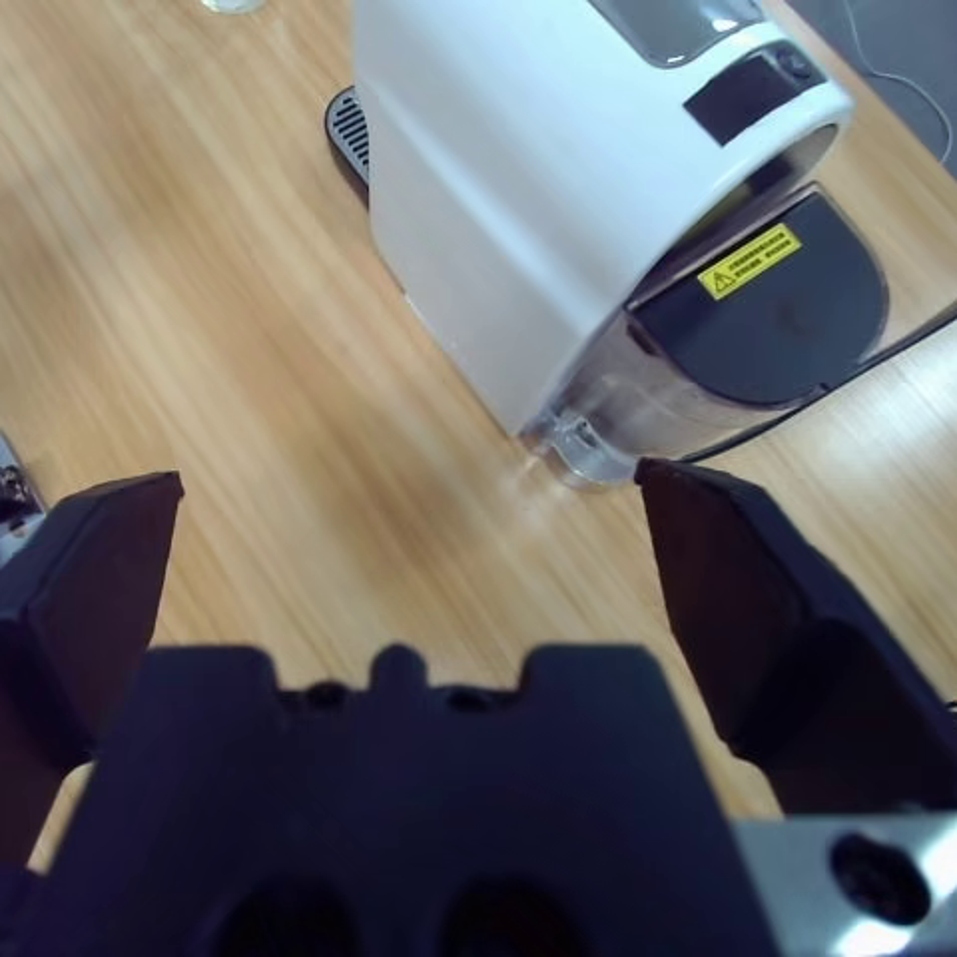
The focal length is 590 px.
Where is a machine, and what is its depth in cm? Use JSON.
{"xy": [589, 190], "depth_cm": 21.2}
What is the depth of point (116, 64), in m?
0.435
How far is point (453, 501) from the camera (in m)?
0.379
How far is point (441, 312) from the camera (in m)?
0.364
